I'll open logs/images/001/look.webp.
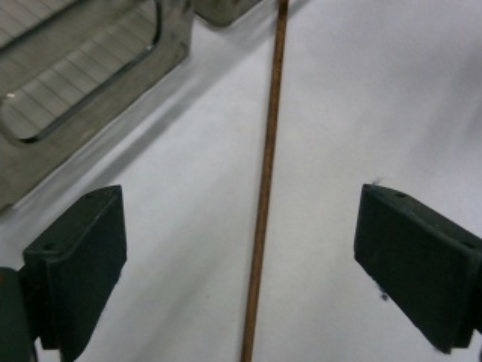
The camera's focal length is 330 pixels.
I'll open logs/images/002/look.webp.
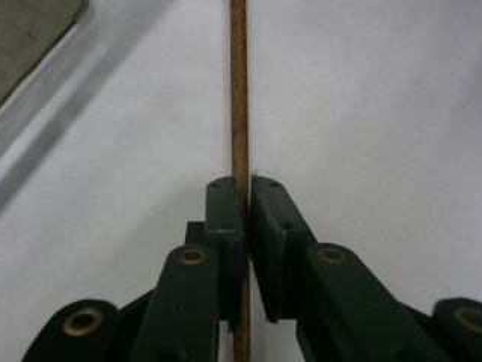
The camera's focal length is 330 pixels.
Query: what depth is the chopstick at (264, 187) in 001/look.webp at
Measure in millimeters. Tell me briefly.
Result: I'd estimate 177 mm.
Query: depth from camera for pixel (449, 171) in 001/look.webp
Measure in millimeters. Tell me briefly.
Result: Around 207 mm.
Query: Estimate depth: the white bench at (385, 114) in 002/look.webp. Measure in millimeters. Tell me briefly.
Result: Approximately 130 mm.
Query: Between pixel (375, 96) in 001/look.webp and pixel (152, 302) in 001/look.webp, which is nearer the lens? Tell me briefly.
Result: It's pixel (152, 302) in 001/look.webp.
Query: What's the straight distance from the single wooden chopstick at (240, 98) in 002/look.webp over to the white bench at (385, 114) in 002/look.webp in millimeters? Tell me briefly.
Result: Best guess: 56 mm.
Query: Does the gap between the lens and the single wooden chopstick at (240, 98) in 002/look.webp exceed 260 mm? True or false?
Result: False
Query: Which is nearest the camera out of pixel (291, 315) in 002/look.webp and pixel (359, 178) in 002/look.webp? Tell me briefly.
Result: I'd say pixel (291, 315) in 002/look.webp.
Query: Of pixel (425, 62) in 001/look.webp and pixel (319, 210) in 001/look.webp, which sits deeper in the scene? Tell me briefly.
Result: Looks like pixel (425, 62) in 001/look.webp.
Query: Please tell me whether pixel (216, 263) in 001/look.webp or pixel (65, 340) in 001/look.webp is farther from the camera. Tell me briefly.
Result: The farther one is pixel (216, 263) in 001/look.webp.
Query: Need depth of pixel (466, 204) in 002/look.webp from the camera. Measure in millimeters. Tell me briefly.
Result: Looks like 123 mm.
